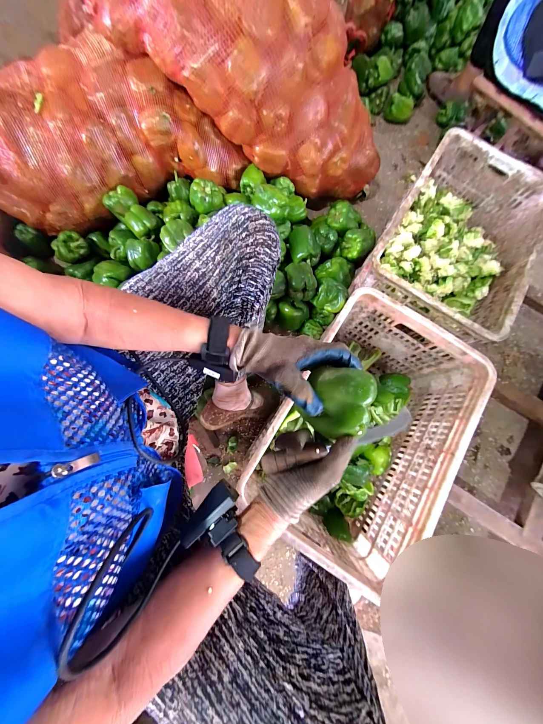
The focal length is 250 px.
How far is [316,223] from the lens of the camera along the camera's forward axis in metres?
0.846

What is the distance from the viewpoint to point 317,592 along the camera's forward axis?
414 millimetres

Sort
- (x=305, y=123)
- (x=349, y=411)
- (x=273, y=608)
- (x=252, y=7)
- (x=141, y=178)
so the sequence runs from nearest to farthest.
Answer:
(x=349, y=411), (x=273, y=608), (x=252, y=7), (x=305, y=123), (x=141, y=178)

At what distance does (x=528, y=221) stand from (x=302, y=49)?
2.504 feet

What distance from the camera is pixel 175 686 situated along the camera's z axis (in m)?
0.245

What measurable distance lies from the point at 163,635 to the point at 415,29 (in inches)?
77.35

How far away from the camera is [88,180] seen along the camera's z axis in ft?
2.194

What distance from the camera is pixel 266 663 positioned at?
9.92 inches

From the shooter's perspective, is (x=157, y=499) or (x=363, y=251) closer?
(x=157, y=499)

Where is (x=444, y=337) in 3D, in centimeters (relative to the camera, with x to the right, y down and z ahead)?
(37.9, -5.4, 55.6)

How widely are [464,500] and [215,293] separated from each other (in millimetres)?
766

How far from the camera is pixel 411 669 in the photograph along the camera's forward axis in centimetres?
64.0

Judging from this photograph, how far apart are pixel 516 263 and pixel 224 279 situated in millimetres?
773

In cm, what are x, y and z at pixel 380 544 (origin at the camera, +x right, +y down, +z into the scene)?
(23.2, 38.8, 54.0)

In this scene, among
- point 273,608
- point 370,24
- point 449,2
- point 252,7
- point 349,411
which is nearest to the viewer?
point 349,411

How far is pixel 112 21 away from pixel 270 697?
1.134 metres

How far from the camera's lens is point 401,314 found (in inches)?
22.42

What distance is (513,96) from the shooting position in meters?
0.747

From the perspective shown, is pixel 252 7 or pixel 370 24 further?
pixel 370 24

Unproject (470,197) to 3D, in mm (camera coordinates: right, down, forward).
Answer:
(638, -527, 813)

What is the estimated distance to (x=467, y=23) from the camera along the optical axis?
107.6cm

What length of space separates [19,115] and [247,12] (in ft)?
1.850

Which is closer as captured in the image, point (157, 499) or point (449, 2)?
point (157, 499)
